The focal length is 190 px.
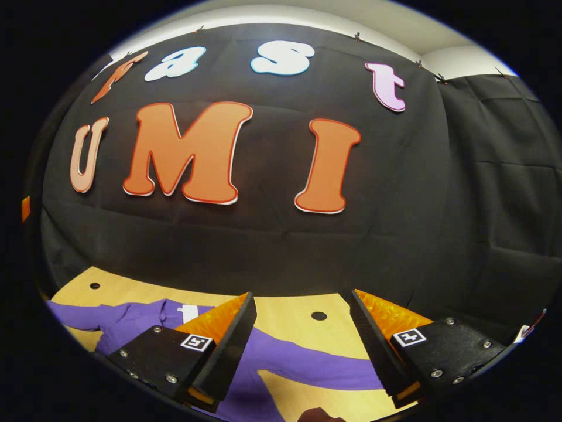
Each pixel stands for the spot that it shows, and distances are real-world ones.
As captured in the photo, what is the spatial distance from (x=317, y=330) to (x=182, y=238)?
49.1cm

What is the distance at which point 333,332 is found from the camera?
16.46 inches

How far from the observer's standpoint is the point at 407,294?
656 millimetres

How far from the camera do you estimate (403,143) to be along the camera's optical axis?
49.4 cm

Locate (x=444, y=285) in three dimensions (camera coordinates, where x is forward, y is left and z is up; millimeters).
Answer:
(503, -674, -351)

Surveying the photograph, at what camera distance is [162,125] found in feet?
1.229

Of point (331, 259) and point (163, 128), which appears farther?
point (331, 259)

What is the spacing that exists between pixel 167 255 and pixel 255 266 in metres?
0.289

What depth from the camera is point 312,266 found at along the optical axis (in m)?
0.585

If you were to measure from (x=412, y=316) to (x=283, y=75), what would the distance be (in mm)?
599

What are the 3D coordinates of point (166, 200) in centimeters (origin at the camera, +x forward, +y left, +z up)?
(44.1, 31.1, 3.3)

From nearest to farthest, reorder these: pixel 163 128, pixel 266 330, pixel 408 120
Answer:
pixel 163 128 → pixel 266 330 → pixel 408 120

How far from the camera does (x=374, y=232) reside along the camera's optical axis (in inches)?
22.53

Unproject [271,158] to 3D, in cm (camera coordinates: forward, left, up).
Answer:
(45.3, 2.4, 14.8)

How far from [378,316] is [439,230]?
78.6cm

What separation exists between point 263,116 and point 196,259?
495 millimetres

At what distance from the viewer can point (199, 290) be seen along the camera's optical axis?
1.836ft

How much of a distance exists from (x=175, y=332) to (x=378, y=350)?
106 millimetres

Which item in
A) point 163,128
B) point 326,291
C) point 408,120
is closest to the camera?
point 163,128

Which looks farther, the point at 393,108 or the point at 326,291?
the point at 326,291

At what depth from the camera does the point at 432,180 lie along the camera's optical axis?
0.541m

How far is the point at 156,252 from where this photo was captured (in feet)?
1.610
